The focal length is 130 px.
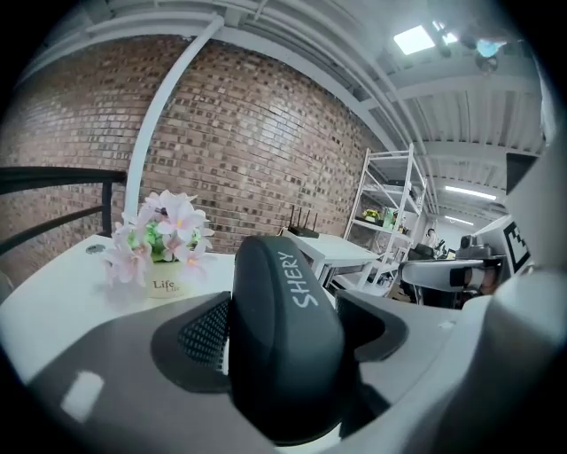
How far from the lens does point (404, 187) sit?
1.02 m

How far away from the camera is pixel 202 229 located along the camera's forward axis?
240mm

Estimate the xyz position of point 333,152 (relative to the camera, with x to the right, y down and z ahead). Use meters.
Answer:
(0.549, -0.795, 1.259)

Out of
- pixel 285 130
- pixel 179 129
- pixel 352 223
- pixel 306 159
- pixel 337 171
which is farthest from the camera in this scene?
pixel 352 223

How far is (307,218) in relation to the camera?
133.6 cm

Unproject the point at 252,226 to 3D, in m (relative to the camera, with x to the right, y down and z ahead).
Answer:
(-0.246, -0.003, 1.121)

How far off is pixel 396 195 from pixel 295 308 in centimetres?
167.5

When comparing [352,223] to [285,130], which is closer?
[285,130]

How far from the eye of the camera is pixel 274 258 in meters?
0.10

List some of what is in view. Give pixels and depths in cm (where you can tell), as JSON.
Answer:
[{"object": "dark glasses case", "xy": [288, 341]}, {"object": "small pot", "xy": [164, 286], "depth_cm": 18.6}]

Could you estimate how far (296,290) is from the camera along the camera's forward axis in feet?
0.26

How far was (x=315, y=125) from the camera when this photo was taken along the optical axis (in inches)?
43.20

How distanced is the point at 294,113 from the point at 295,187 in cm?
68.7

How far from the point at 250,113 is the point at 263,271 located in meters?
1.22

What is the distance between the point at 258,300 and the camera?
0.09 m

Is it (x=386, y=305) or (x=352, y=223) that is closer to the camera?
(x=386, y=305)

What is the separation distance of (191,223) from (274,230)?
103.6 cm

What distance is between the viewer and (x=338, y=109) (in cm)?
114.5
